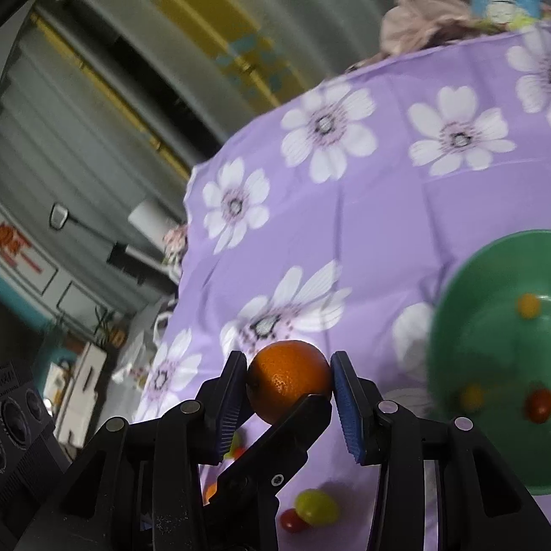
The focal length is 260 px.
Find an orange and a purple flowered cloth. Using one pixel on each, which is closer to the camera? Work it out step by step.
Orange: at (288, 382), depth ≈ 9.9 cm
Purple flowered cloth: at (376, 221), depth ≈ 40.0 cm
Compare the depths: 9.9 < 40.0
Closer: orange
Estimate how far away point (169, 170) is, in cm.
115.3
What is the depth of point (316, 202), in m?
0.541
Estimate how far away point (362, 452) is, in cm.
6.3
